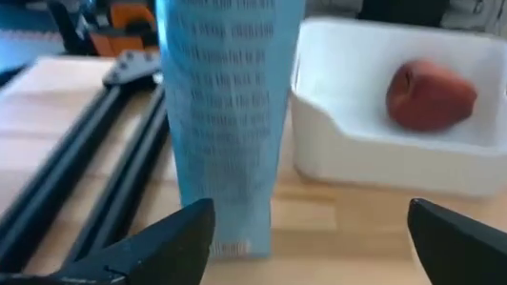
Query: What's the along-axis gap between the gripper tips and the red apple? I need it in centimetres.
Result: 17.0 cm from the fingertips.
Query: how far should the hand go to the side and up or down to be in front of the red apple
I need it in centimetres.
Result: Roughly 11.5 cm to the right and 1.4 cm up.
